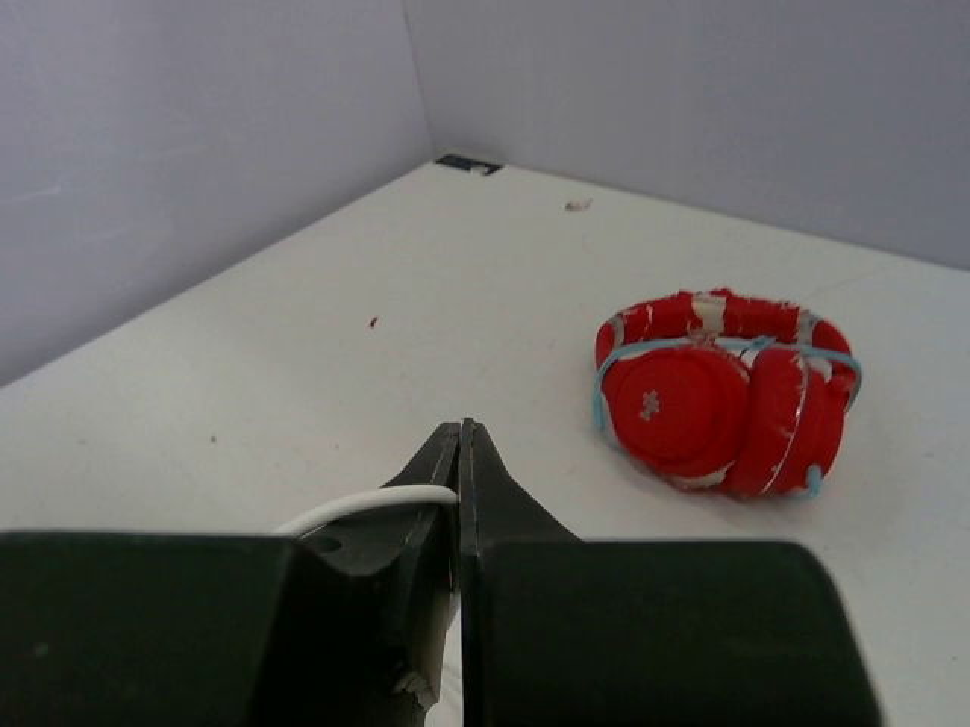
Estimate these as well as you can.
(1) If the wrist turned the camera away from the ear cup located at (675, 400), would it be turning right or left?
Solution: left
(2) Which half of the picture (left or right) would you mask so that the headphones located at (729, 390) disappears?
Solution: right
